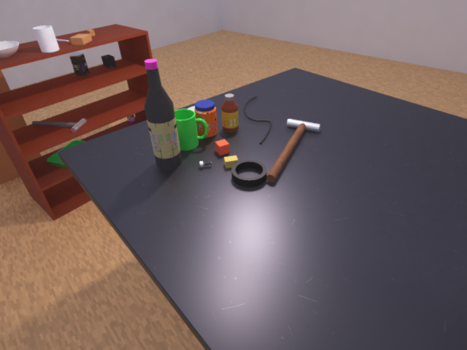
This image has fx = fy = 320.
What's the camera's distance to the mug at (188, 129)?
(1) 96 centimeters (2) 162 centimeters (3) 271 centimeters
=> (1) 96 centimeters
distance camera the bottle at (230, 114)
(1) 32 centimeters (2) 18 centimeters (3) 58 centimeters (4) 105 centimeters
=> (4) 105 centimeters
Measure how far the bottle at (230, 114) and the spot at pixel (395, 103) are from each other.
(1) 31 centimeters (2) 68 centimeters
=> (2) 68 centimeters
